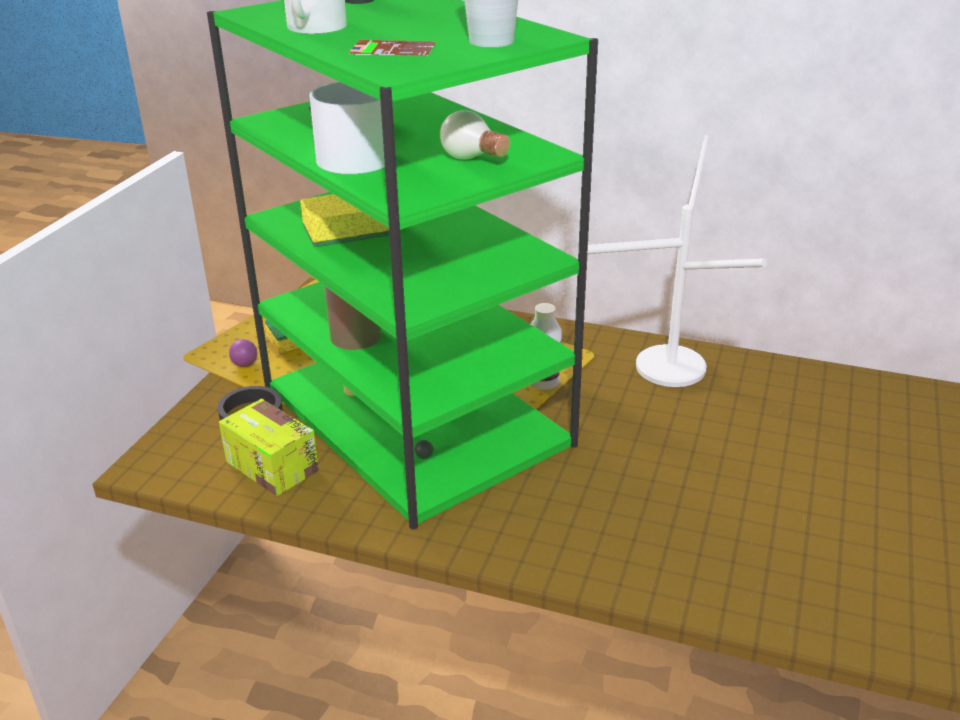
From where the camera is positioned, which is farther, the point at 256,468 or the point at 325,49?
the point at 256,468

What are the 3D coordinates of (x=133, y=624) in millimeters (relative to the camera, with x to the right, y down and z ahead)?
(-665, 508, 1907)

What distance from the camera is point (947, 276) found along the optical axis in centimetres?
167.7

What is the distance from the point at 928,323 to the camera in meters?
1.73

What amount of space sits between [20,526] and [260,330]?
0.52 metres

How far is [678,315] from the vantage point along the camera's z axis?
4.926 feet

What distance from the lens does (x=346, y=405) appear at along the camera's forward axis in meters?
1.46

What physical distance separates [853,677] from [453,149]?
0.73 meters

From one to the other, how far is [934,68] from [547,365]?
0.79m

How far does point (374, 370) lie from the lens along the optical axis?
1.29 m

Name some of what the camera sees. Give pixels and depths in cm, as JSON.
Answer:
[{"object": "mug", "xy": [346, 129], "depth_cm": 110.6}, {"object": "sponge", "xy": [337, 221], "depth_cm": 127.5}]

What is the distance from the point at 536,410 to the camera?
4.732 ft

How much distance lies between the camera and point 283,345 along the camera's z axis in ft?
5.26

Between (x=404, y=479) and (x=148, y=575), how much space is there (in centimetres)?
86.0

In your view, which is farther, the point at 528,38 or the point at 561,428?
the point at 561,428

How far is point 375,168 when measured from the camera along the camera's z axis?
3.743ft

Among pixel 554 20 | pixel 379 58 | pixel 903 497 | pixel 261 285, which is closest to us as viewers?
pixel 379 58

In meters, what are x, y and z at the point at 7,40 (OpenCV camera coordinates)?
(-2.056, -1.390, 4.322)
